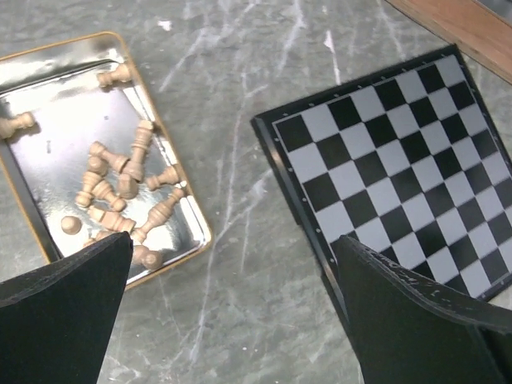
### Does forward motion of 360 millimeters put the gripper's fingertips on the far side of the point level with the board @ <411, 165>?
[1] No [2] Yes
[2]

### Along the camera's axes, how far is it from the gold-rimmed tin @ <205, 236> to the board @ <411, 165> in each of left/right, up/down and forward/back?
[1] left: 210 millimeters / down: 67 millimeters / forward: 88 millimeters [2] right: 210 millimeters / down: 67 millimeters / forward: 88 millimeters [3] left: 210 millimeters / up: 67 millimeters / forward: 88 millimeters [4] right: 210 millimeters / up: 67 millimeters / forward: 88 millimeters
[4]

